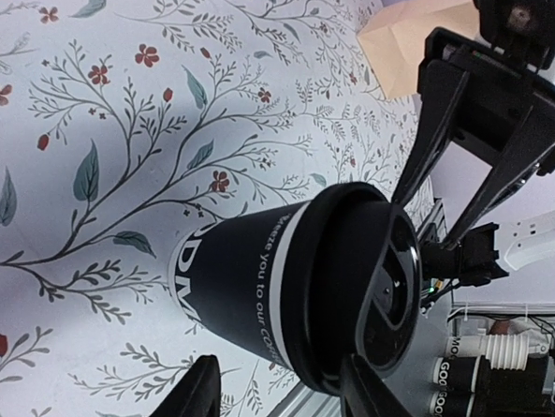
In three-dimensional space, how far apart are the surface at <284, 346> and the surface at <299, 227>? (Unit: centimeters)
I get 4 centimeters.

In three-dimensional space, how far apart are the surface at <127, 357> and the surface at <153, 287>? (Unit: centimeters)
I get 4 centimeters.

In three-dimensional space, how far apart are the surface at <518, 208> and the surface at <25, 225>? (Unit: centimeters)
I get 77 centimeters.

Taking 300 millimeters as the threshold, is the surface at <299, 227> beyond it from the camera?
no

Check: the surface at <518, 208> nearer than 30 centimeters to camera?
no

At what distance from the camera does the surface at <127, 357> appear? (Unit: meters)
I'd estimate 0.15 meters.

